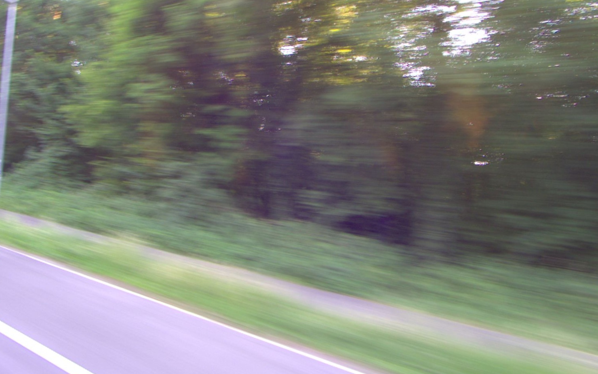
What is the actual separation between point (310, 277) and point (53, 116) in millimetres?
15602

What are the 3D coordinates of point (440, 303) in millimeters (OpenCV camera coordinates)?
(2869, 2273, 8032)

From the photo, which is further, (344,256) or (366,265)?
(344,256)

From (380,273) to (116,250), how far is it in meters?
5.69

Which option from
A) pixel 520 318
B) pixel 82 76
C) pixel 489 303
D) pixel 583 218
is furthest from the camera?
pixel 82 76

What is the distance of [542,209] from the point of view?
30.8 feet

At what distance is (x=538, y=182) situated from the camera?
32.7 ft

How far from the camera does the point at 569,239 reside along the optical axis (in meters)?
8.97

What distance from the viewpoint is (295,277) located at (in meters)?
9.02

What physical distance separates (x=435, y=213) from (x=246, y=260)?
5.09 meters

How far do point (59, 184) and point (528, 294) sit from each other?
1830cm

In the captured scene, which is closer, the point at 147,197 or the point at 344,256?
the point at 344,256

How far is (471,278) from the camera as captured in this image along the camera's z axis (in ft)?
27.7

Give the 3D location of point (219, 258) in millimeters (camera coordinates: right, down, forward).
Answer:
(-2023, 1749, 10021)

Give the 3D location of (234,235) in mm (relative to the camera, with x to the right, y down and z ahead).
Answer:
(-1834, 1341, 11245)

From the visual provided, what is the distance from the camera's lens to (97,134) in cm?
1367

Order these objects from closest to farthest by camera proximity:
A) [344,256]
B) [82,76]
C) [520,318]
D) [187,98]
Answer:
[520,318] → [344,256] → [187,98] → [82,76]

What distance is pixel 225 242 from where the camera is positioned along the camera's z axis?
11.1 meters

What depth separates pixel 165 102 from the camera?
12471mm

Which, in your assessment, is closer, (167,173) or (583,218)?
(583,218)

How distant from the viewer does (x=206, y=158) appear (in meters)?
15.0

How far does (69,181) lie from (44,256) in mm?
12515

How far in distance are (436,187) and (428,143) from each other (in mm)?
1261
